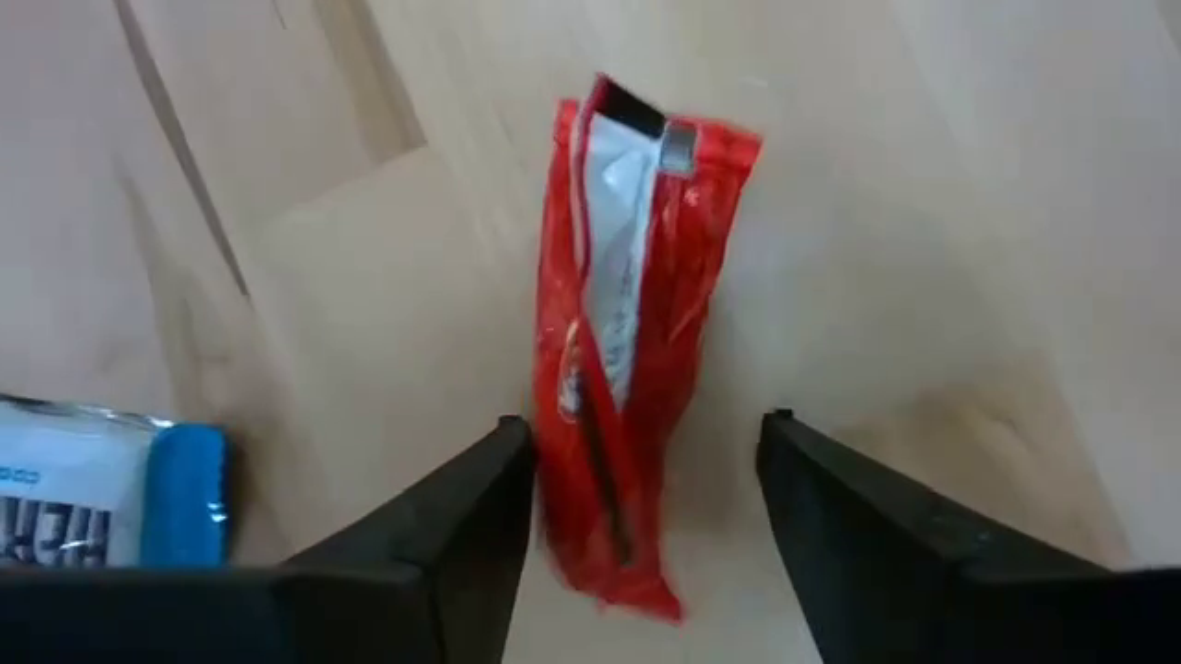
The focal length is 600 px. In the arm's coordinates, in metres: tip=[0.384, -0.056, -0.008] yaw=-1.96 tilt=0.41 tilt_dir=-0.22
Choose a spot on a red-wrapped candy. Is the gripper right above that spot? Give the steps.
Red-wrapped candy: at (628, 332)
Spot straight below the gripper: (651, 442)
Offset right in the picture ~ -0.004 m
Offset up in the picture ~ 0.019 m
Picture right, in the arm's axes = (cos(yaw), sin(yaw)) = (cos(-1.96), sin(-1.96)) = (-0.379, -0.925)
Picture up, in the arm's axes = (-sin(yaw), cos(yaw)) = (0.925, -0.379)
Move = offset right * picture right + offset up * picture up = -0.004 * (-0.379, -0.925) + 0.019 * (0.925, -0.379) = (0.019, -0.004) m
New position = tip + move = (0.384, -0.056) + (0.019, -0.004) = (0.403, -0.060) m
Length of the move = sqrt(0.019**2 + (-0.004)**2) = 0.019 m
Lined up (within 0.02 m)? 0.019 < 0.02, so yes
